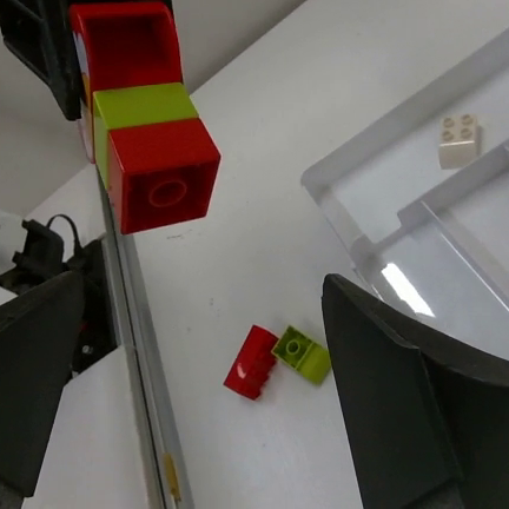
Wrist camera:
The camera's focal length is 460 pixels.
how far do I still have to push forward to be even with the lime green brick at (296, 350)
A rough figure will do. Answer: 11 centimeters
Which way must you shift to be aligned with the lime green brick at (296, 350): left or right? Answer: right
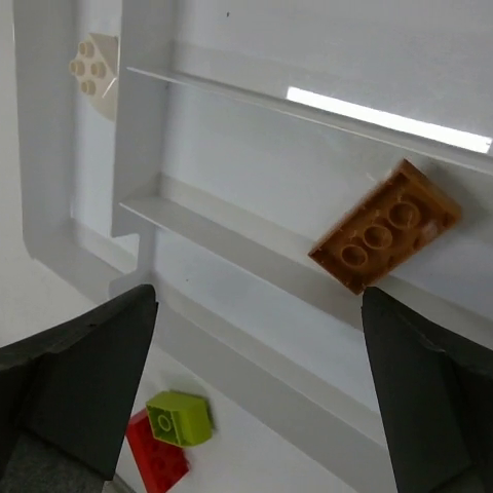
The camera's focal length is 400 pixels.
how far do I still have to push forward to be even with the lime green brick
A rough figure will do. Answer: 1 centimeter
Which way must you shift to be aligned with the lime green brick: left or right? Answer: left
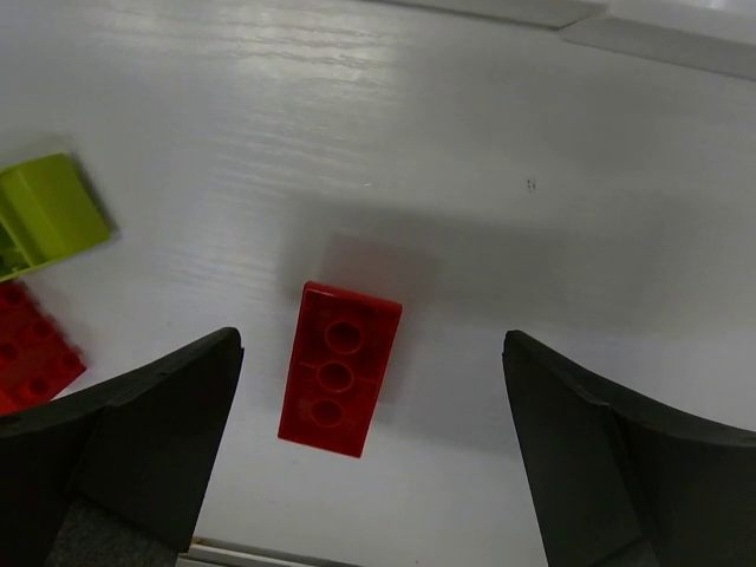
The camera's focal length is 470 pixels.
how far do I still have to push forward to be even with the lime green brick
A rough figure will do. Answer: 3 centimeters
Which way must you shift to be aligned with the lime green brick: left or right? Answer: left
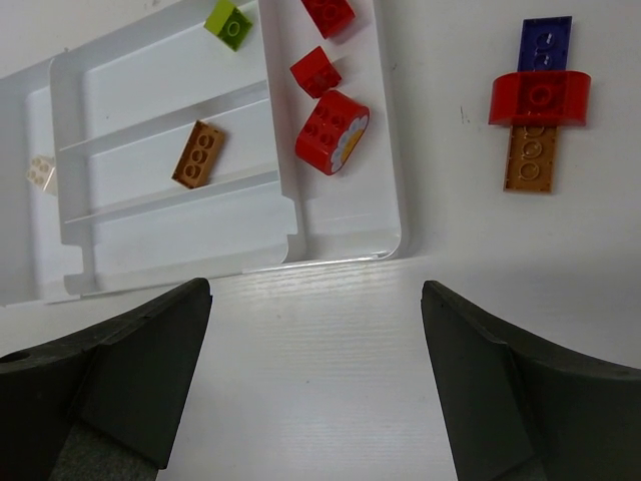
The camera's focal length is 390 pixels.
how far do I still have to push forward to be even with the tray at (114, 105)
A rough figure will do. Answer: 31 centimeters
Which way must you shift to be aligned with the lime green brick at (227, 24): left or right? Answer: left
